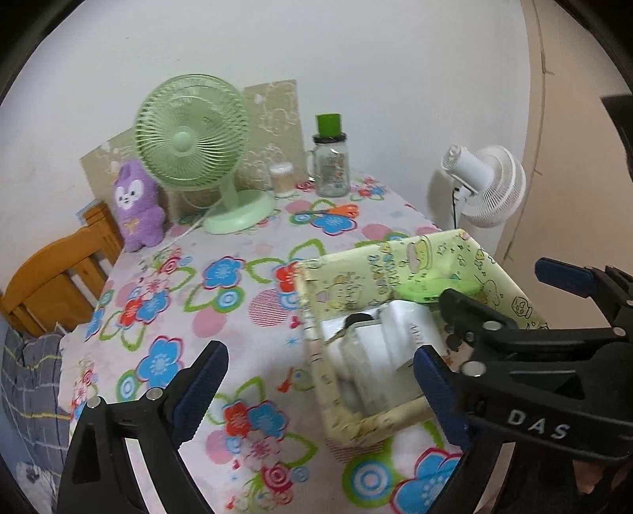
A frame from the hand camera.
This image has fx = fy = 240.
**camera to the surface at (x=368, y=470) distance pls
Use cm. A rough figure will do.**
Somewhere near 16 cm.

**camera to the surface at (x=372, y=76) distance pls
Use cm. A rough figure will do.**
Somewhere near 47 cm.

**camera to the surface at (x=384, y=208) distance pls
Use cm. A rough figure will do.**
Somewhere near 47 cm.

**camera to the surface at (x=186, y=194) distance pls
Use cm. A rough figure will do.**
Somewhere near 54 cm.

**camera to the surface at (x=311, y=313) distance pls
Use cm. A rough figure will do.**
Somewhere near 18 cm.

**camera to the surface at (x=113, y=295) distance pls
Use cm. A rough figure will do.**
Somewhere near 36 cm.

